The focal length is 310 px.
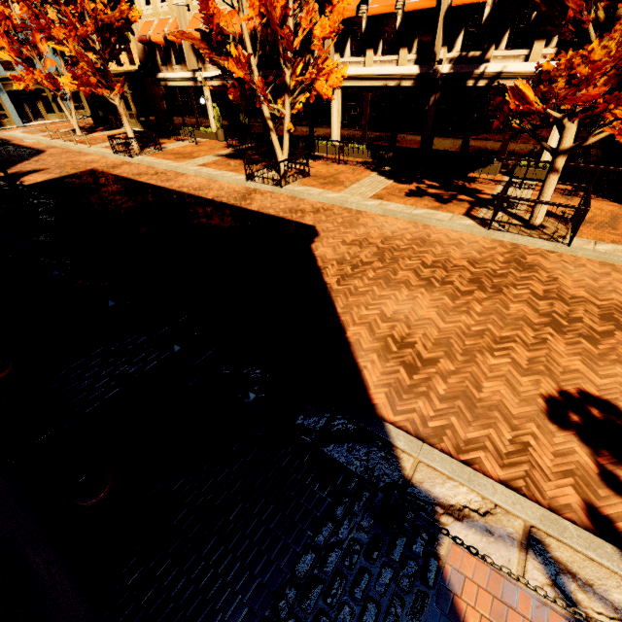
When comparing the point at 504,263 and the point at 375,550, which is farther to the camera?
the point at 504,263

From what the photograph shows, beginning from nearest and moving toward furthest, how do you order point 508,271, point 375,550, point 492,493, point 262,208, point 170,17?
point 375,550 < point 492,493 < point 508,271 < point 262,208 < point 170,17

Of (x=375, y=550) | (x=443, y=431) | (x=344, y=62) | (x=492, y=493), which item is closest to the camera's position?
(x=375, y=550)

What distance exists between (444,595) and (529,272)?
23.4ft

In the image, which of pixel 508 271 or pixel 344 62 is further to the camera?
pixel 344 62

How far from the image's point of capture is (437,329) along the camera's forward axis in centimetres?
614

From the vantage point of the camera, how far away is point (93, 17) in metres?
13.8

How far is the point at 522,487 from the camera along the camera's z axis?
387cm

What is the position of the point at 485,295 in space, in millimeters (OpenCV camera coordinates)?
(3889, -336, 6934)

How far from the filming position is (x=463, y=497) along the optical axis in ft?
12.1

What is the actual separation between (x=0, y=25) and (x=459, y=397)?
31373mm

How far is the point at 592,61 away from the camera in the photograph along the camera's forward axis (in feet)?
20.8

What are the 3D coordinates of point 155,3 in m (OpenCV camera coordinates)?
(-9.61, -18.95, 19.16)

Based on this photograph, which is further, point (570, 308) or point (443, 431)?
point (570, 308)

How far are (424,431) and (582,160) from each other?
1387cm

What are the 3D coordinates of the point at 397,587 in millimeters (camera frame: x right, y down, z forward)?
(850, 2733, 3074)

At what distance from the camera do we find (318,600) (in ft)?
9.92

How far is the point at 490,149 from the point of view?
1350 cm

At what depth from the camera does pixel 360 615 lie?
2930 millimetres

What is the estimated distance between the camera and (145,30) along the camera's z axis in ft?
65.5

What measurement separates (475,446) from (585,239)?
25.4 feet

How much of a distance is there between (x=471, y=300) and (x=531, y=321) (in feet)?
3.76

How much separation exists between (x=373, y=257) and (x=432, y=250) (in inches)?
67.2
